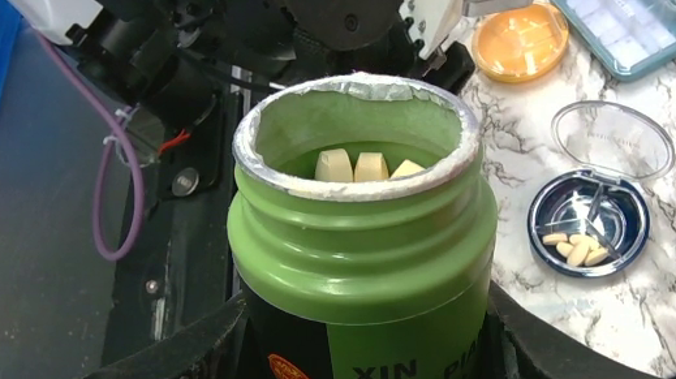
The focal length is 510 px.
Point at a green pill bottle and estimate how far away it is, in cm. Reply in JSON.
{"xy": [366, 275], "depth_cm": 7.5}
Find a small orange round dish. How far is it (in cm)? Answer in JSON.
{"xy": [520, 44], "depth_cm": 40.5}
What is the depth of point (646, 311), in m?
0.31
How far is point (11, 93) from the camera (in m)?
0.67
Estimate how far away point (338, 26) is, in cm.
19.2
